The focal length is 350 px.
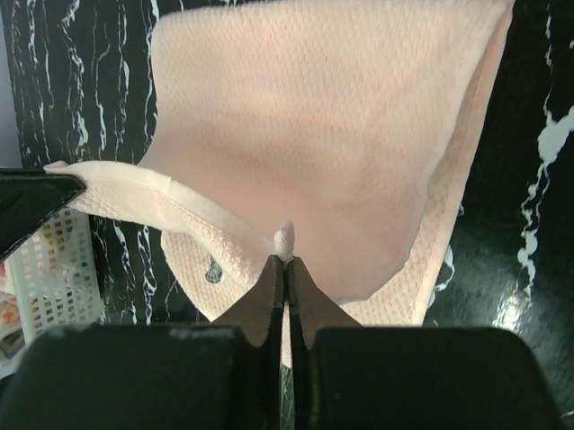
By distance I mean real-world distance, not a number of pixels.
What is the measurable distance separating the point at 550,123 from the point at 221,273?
0.262 meters

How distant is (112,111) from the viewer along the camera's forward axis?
392 mm

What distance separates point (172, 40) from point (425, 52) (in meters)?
0.207

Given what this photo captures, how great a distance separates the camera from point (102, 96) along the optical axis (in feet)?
1.313

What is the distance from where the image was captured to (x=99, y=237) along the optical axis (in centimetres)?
47.3

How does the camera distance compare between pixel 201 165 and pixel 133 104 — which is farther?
pixel 133 104

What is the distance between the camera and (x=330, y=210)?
0.224 meters

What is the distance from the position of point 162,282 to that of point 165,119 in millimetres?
186

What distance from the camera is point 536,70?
161 millimetres

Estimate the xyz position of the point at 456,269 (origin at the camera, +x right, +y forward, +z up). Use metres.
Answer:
(0.097, 0.199, -0.031)

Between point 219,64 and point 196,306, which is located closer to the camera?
point 219,64

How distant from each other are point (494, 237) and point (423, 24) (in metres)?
0.116

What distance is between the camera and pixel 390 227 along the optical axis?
204mm

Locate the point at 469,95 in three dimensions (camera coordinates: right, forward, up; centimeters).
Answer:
(9.2, 17.6, 6.0)

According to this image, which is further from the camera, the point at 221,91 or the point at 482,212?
the point at 221,91

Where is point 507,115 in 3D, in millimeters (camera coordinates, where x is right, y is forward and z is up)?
(108, 171, 49)

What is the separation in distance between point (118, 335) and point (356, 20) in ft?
0.702

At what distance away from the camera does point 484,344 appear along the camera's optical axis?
3.3 cm

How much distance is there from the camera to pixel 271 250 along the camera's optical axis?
0.165m

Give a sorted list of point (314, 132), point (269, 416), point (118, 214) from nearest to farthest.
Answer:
point (269, 416) → point (314, 132) → point (118, 214)

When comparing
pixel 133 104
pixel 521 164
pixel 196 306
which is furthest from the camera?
pixel 133 104

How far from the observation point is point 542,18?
0.156 metres

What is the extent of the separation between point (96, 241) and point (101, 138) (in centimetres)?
14.8
